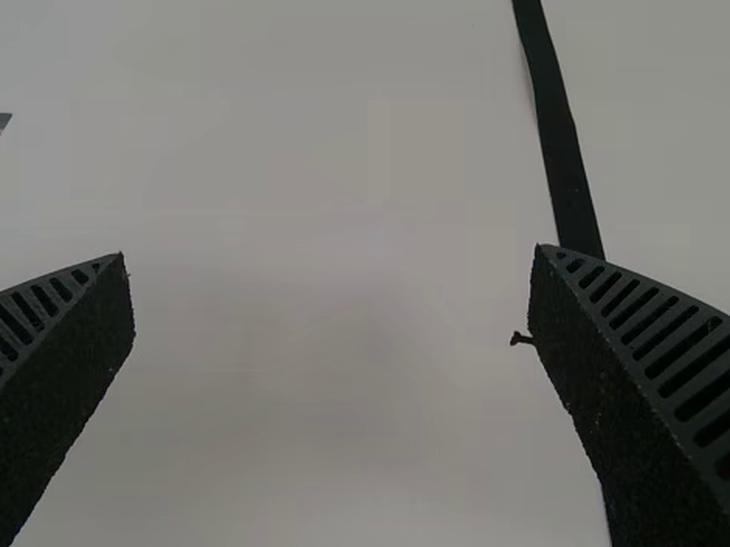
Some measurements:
> how much deeper in the frame is the surface at 402,352 than the surface at 272,498
Measure in centimeters.
by 4.2 centimeters
> Guess how far the black strip seen at 560,135 is from the lens. Measure in centimeters.
Approximately 39.1 centimeters.
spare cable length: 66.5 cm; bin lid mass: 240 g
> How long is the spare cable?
66.5 cm
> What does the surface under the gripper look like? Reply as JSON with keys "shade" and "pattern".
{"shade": "light grey or off-white", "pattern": "plain"}
> Which is the closer of the two, the surface at 673,75 or the surface at 307,349?
I'd say the surface at 307,349.
> Give me the depth of the surface at 191,536. Measure in centimeters.
That's 24.5 centimeters.
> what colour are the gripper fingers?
Black or dark grey
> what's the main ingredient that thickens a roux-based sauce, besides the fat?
Flour
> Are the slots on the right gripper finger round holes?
No, they're elongated slots, not round holes.
